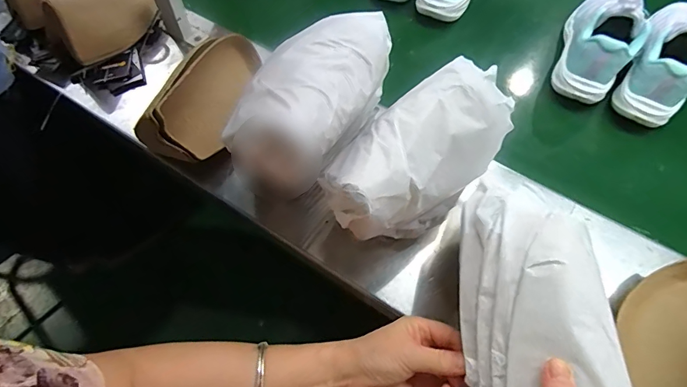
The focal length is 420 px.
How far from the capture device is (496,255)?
37.9cm

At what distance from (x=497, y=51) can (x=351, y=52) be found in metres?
0.365

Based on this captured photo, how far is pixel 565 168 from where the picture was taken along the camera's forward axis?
1.958ft

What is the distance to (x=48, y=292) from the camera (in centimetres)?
113.6

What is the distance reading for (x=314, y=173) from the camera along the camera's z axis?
365 millimetres

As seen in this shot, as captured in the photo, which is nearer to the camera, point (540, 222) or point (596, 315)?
point (596, 315)

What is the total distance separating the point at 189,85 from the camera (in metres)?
0.526

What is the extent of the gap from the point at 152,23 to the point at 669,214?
0.762m

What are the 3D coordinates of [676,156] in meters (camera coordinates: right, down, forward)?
(0.452, -0.053, 0.600)

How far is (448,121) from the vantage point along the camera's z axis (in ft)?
1.224

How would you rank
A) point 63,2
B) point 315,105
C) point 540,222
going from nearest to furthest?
point 315,105, point 540,222, point 63,2

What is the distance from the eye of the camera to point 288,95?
1.123ft

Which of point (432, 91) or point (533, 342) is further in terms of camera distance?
point (432, 91)

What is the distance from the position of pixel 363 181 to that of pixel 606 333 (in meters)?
0.218

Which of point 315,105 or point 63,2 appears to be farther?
point 63,2

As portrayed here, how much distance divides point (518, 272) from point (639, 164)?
358 millimetres

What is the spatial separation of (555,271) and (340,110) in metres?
0.221

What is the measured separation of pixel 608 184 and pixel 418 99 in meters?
0.358

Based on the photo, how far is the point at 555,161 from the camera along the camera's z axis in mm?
599

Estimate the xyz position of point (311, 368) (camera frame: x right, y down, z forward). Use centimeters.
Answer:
(-3.1, 15.9, 38.8)

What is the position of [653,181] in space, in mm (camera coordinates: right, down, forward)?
(407, -17, 580)

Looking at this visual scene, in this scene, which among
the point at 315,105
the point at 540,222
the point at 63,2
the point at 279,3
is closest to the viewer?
the point at 315,105

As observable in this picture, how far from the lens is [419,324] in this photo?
0.404 m
